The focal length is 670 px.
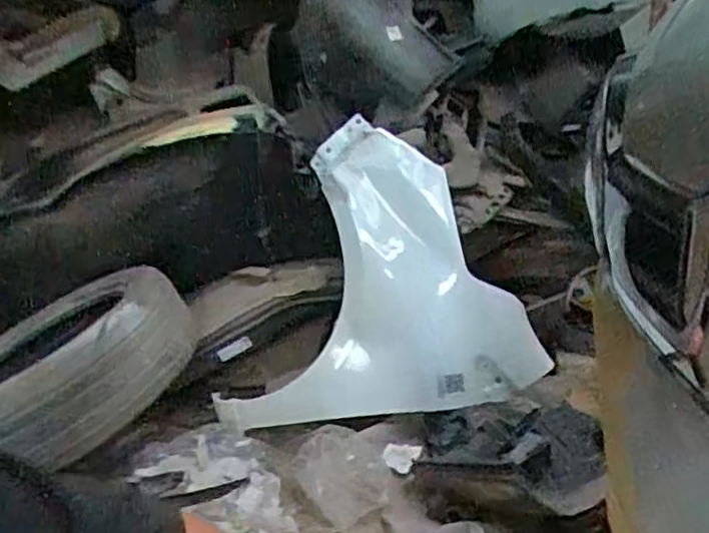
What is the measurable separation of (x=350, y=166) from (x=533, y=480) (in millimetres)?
863

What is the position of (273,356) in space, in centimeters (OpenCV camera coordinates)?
(-24.7, 27.5, 204.6)

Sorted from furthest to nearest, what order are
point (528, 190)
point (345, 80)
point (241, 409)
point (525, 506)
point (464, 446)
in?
point (345, 80)
point (528, 190)
point (241, 409)
point (464, 446)
point (525, 506)

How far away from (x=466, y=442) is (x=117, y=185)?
50.79 inches

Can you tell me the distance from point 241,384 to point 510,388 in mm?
848

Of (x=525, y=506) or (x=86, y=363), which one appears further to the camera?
(x=86, y=363)

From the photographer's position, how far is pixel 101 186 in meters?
2.005

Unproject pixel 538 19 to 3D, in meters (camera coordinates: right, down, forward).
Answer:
(0.523, -0.702, 1.896)

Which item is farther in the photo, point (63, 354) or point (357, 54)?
point (357, 54)

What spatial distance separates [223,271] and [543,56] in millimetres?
1176

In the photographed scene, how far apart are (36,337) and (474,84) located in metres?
1.542

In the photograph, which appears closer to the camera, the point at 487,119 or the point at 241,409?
the point at 241,409

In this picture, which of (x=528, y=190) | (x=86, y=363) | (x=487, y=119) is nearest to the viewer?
(x=86, y=363)

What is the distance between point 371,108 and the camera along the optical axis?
8.767 ft

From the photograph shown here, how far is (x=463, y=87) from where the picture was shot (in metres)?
2.169

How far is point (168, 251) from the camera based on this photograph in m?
2.167

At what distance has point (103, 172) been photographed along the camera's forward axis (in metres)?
2.022

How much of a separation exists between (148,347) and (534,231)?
1.287 metres

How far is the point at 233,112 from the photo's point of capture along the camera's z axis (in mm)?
2063

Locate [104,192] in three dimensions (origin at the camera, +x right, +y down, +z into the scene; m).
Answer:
(-0.753, -0.222, 2.010)

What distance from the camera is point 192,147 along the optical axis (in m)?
1.840

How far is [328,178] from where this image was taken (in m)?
1.716

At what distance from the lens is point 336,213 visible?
1.780 meters
